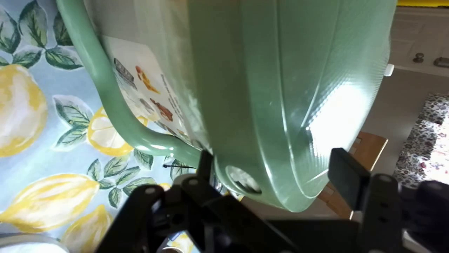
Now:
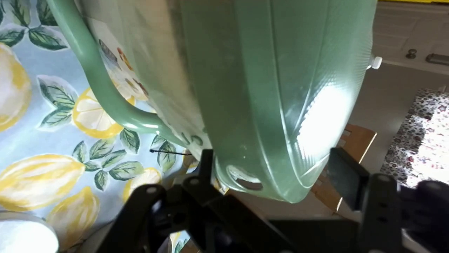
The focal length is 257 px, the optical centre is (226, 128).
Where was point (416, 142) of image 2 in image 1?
[427, 148]
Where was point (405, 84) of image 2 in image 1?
[414, 89]
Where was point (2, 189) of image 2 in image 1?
[18, 212]
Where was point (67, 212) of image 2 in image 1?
[81, 231]
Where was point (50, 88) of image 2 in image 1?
[65, 107]
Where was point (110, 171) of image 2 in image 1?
[124, 188]
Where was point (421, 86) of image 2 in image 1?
[430, 90]
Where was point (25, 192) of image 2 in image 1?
[40, 213]
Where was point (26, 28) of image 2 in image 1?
[43, 49]
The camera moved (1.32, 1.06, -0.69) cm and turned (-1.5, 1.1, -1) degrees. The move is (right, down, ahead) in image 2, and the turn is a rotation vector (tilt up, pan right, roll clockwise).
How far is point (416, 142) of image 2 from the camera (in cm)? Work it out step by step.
Match in image 1: (427, 148)
Lens distortion: small
With the camera's turn undone = (427, 148) rotated by (1.5, -1.1, 1) degrees = (418, 144)
Disparity in x = 418 - 416 = 2 px, too small to triangulate
Estimated depth ~ 157.2 cm
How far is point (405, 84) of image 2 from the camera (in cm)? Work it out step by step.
Match in image 1: (414, 89)
Lens distortion: small
With the camera's turn undone = (414, 89) rotated by (1.5, -1.1, 1) degrees = (408, 86)
Disparity in x = 408 - 405 = 3 px, too small to triangulate
Estimated depth ~ 194.5 cm
